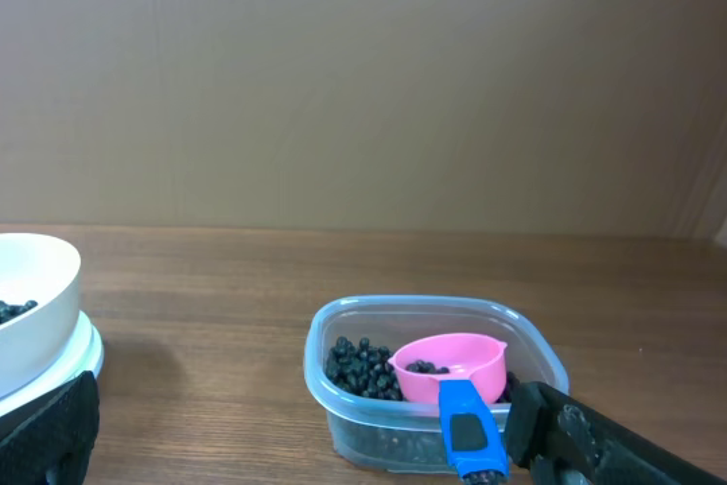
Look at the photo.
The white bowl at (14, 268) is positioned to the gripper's left.
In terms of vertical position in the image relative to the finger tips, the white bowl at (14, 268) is further up.
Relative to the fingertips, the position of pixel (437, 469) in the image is lower.
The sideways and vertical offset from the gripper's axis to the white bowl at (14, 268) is 25.8 centimeters left and 10.5 centimeters down.
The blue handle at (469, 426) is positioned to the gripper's right.
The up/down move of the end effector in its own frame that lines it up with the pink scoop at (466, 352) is 13.7 centimeters down.
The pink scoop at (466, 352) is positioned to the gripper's right.
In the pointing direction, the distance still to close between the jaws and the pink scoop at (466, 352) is 18.8 centimeters.
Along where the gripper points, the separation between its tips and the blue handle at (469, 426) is 7.9 centimeters.
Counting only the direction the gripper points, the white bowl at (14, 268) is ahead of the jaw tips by 25.6 centimeters.
